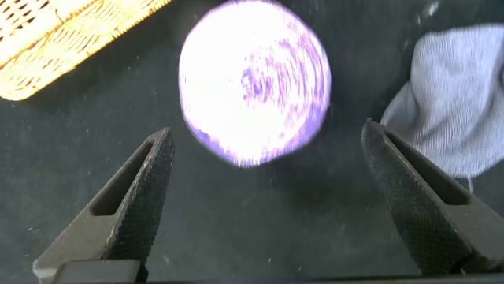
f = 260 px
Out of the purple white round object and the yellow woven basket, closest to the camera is the purple white round object.
